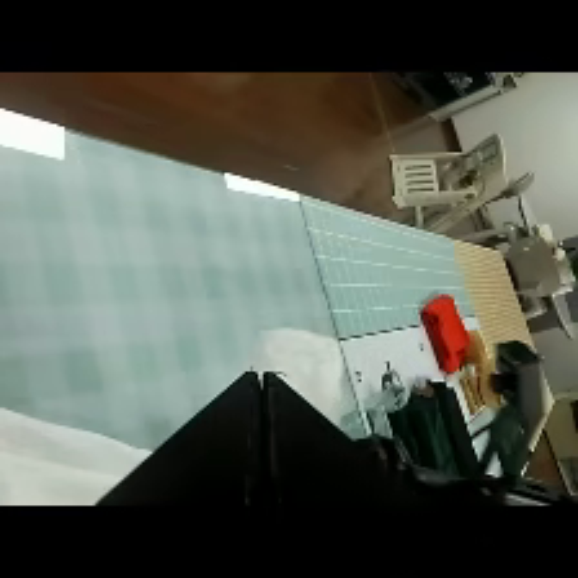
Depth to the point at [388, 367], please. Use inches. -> about 47 in
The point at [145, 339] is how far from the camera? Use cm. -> about 62 cm
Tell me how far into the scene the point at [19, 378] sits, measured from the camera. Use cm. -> about 49 cm
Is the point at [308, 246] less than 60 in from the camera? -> yes
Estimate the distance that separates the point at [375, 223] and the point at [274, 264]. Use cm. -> about 56 cm
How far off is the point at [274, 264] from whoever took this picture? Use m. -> about 0.91 m
